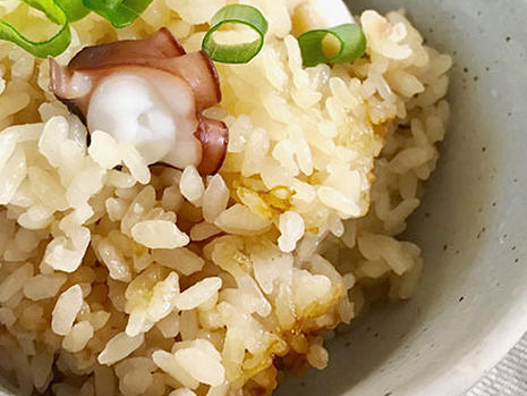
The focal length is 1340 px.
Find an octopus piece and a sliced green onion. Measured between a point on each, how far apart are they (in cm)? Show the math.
Octopus piece: at (147, 98), depth ≈ 20.2 cm
Sliced green onion: at (9, 30), depth ≈ 20.7 cm
Offset across the image ≈ 2.4 cm
Depth offset = 20.7 - 20.2 = 0.5 cm
Distance = sqrt(offset across the image^2 + depth offset^2) = sqrt(2.4^2 + 0.5^2) = 2.5 cm
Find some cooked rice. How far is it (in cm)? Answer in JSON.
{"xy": [168, 235], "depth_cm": 20.0}
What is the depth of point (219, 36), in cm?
21.4
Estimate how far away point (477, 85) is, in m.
0.23
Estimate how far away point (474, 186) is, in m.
0.23
